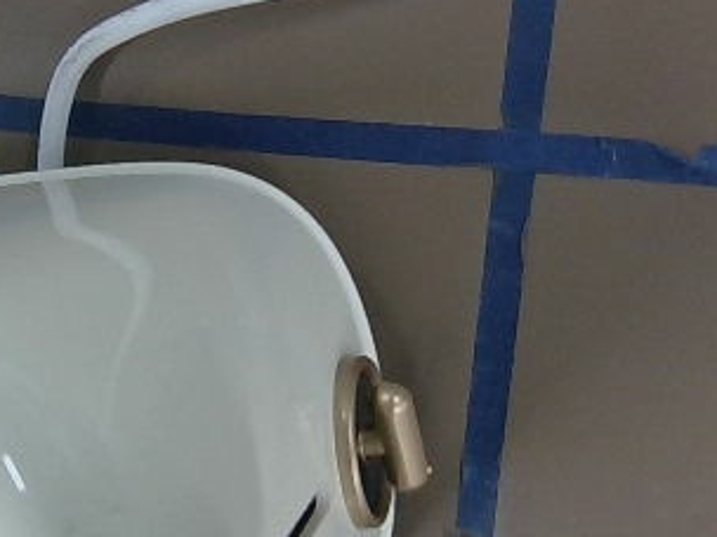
Depth-wise, the point at (194, 484) or the point at (107, 78): which comes first? Return JSON.
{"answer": "point at (194, 484)"}
Please estimate how far the point at (159, 321) lies from the point at (515, 206). (Unit: centimetres) Roughly is fine. Return JSON.
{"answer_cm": 12}
Where along the depth axis is the point at (159, 321), counting from the camera? (Unit: centimetres) Roughly is fine. Return JSON.
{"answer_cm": 19}
Of the point at (114, 488) and the point at (546, 241), which has the smaller depth? Return JSON.
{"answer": "point at (114, 488)"}
